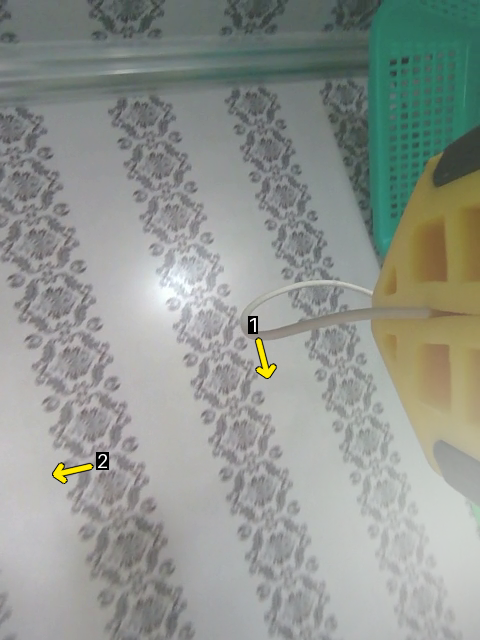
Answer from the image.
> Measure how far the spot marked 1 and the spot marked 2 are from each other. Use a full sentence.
In the real scene, the spot marked 1 and the spot marked 2 are separated by 8.7in, point to point.
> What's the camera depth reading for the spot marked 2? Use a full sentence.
From where the picture was taken, the spot marked 2 is about 13.7in away.
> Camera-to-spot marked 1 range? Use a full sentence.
Looking through the camera, the spot marked 1 is about 16.5in away.
